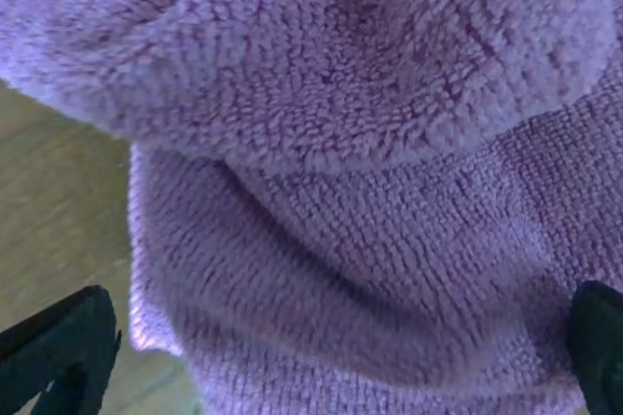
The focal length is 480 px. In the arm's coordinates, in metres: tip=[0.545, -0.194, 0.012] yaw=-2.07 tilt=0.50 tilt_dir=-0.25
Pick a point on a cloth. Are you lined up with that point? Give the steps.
Cloth: pixel (340, 143)
Going straight down, the gripper lands at: (332, 322)
Offset right in the picture ≈ 0.002 m
Offset up in the picture ≈ 0.035 m
Picture right, in the arm's axes = (cos(yaw), sin(yaw)) = (cos(-2.07), sin(-2.07)) = (-0.479, -0.878)
Picture up, in the arm's axes = (-sin(yaw), cos(yaw)) = (0.878, -0.479)
Move = offset right * picture right + offset up * picture up = 0.002 * (-0.479, -0.878) + 0.035 * (0.878, -0.479) = (0.030, -0.019) m
Target = tip + move = (0.545, -0.194) + (0.030, -0.019) = (0.575, -0.213) m
Distance to move = sqrt(0.030^2 + (-0.019)^2) = 0.036 m
Lined up (within 0.02 m)? 0.036 >= 0.02, so no
